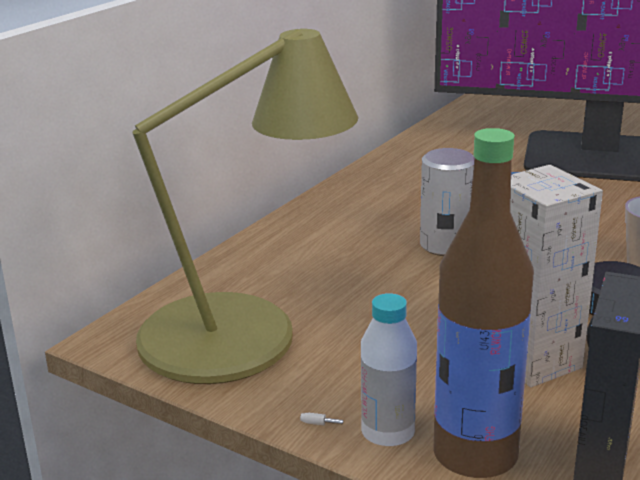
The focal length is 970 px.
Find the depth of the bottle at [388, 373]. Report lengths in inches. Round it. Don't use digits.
thirty-four inches

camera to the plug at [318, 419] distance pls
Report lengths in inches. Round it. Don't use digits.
thirty-six inches

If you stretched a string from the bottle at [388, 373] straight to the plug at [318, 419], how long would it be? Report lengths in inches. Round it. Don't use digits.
four inches

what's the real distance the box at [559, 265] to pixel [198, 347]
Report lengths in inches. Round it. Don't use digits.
fifteen inches

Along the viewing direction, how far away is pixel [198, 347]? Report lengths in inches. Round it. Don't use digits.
forty inches

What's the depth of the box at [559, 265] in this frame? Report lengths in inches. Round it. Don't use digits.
thirty-six inches

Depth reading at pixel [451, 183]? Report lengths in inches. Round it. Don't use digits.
forty-six inches

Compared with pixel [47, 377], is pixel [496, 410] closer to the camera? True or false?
true

